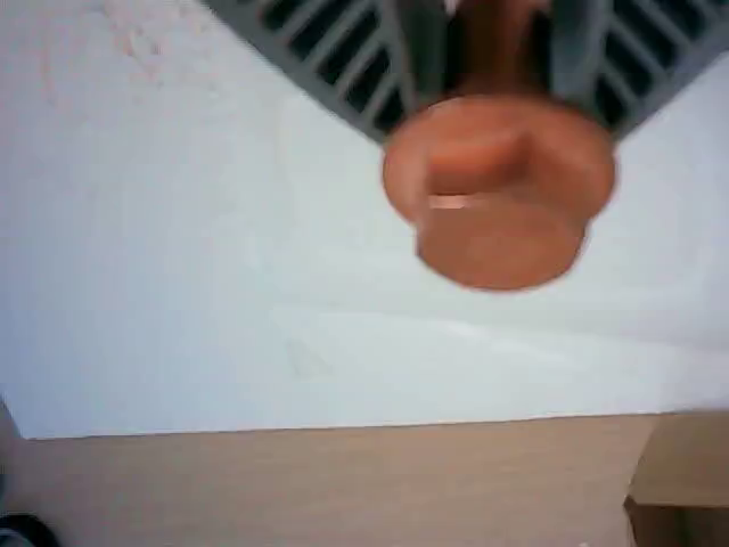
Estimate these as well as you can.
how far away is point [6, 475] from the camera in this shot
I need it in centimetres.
21.8cm
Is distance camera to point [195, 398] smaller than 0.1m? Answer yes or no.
no
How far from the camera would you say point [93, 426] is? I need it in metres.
0.231m
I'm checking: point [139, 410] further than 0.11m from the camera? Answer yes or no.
yes
